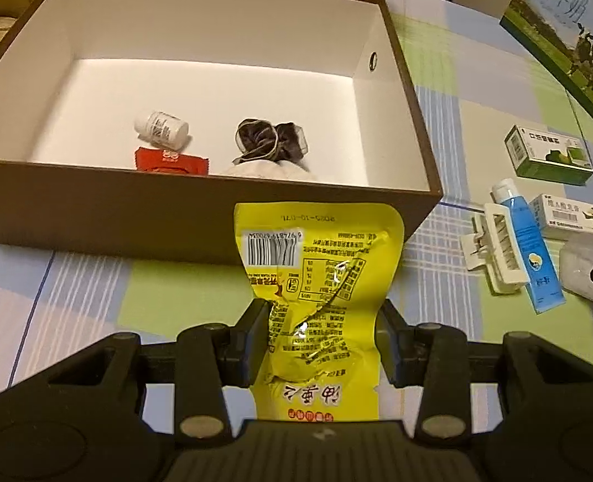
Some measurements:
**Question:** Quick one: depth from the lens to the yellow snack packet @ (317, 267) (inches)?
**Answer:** approx. 5.3 in

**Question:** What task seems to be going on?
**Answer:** putting items into a box

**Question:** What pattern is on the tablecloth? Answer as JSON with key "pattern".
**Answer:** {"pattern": "checked"}

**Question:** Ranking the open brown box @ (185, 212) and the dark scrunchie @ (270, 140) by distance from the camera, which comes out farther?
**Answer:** the dark scrunchie

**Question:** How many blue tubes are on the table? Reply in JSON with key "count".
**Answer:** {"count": 1}

